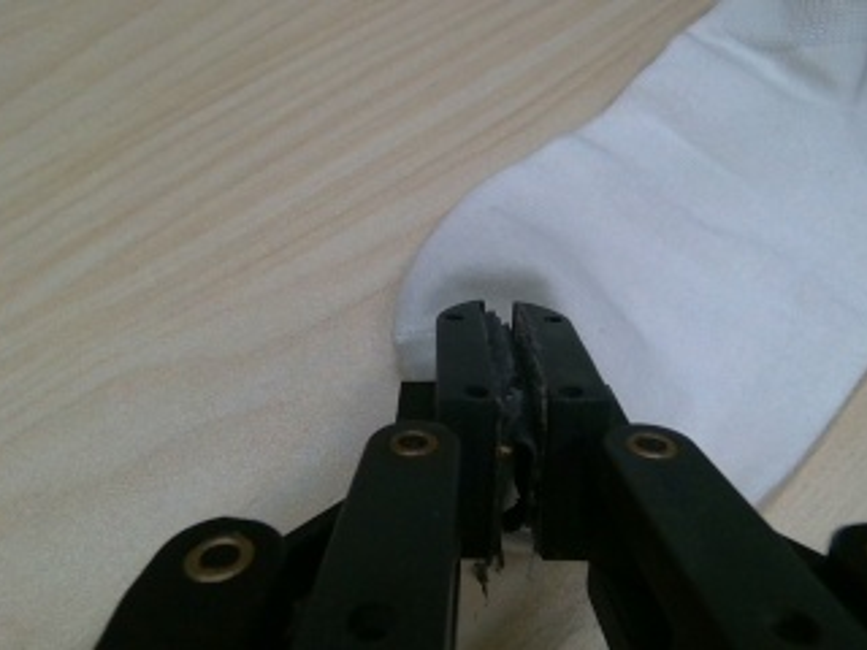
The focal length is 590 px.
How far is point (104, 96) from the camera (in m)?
0.15
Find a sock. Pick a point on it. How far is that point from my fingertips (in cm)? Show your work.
Where the fingertips would meet: pixel (500, 364), depth: about 11.4 cm
Sock: pixel (743, 220), depth: about 13.8 cm
Forward = object depth - fingertip depth = 13.8 - 11.4 = 2.4 cm
Right of the fingertips: about 5.9 cm
Down from the fingertips: about -3.2 cm
Total distance = sqrt(forward^2 + right^2 + down^2) = sqrt(2.4^2 + 5.9^2 + (-3.2)^2) = 7.1 cm
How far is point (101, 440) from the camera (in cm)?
10.9
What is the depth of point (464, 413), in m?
0.07
